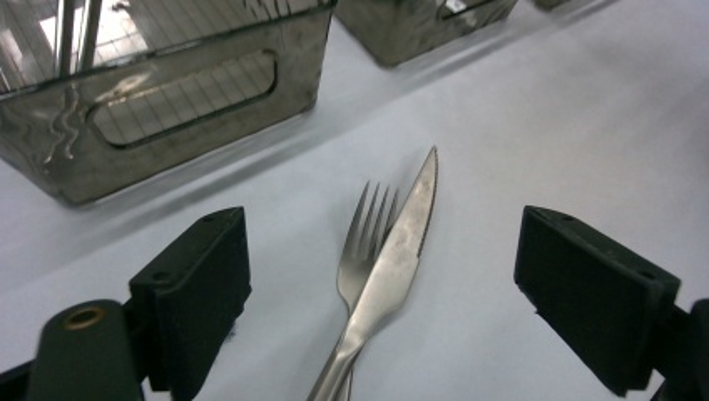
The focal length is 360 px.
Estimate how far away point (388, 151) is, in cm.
23.0
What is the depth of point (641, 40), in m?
0.34
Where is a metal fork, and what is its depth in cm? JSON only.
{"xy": [365, 238], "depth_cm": 19.5}
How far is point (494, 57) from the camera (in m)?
0.29
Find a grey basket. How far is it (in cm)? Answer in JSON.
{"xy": [72, 137], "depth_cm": 14.2}
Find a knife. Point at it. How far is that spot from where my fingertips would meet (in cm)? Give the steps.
Where the fingertips would meet: pixel (385, 224), depth ≈ 11.4 cm
Knife: pixel (390, 279), depth ≈ 18.0 cm
Forward = object depth − fingertip depth = 18.0 − 11.4 = 6.6 cm
Right of the fingertips ≈ 0.8 cm
Down from the fingertips ≈ 3.2 cm
Distance = √(forward² + right² + down²) = √(6.6² + 0.8² + 3.2²) = 7.4 cm
